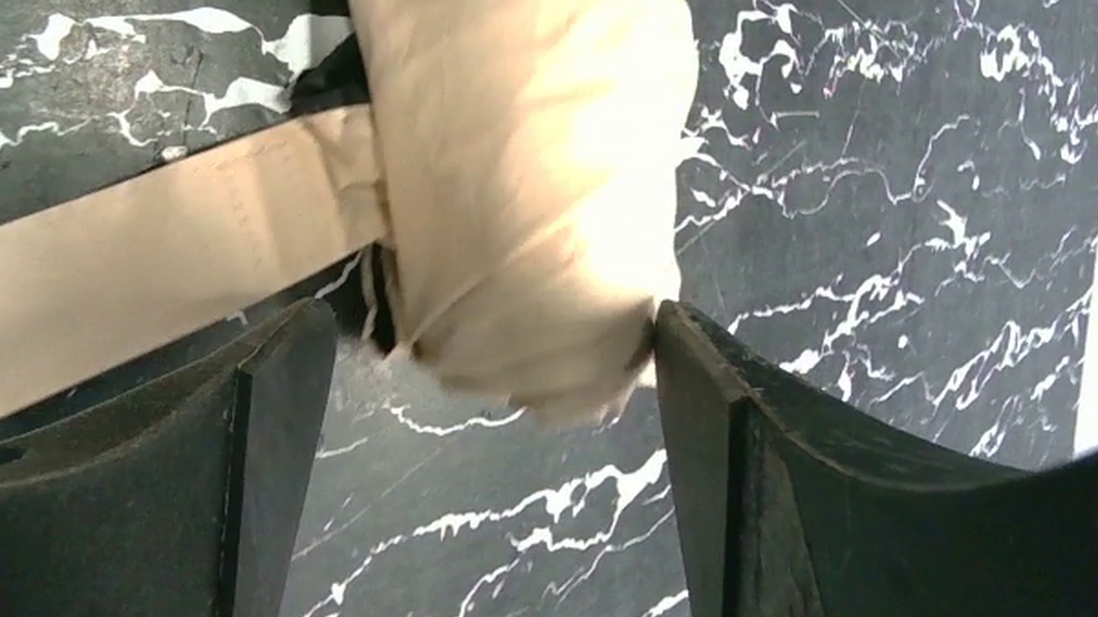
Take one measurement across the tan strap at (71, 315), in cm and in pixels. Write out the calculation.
Physical span ≈ 3.1 cm
Endpoints: (35, 214), (92, 375)
Span in the image = sqrt((92 - 35)^2 + (375 - 214)^2) = 171 px
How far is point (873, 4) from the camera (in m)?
0.300
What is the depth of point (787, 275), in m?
0.287
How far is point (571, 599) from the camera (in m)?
0.237
